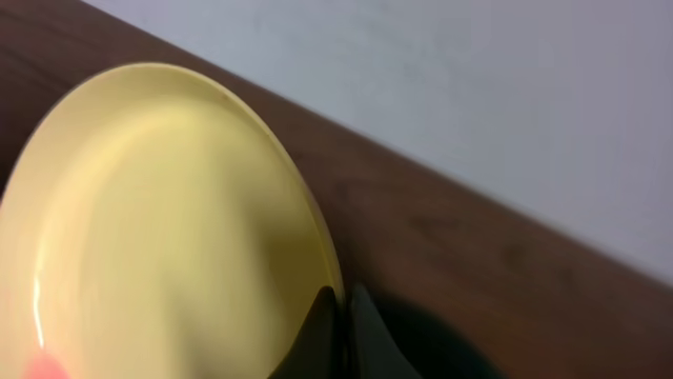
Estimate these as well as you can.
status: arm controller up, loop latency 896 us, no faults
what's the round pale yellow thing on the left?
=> It looks like a plate or shallow dish, tilted up on its side.
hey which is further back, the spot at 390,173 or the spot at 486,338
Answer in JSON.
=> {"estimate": "spot at 390,173"}
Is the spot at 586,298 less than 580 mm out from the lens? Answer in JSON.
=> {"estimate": true}
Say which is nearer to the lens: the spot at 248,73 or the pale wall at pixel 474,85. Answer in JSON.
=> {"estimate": "pale wall at pixel 474,85"}
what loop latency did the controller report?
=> The controller reported a loop latency of 896 us.
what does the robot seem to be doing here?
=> gripping a plate or dish by its rim
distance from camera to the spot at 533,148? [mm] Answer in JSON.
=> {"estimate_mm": 416}
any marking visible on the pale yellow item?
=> Yes, there's a pinkish-red spot near its lower left, by the bottom edge of the photo.
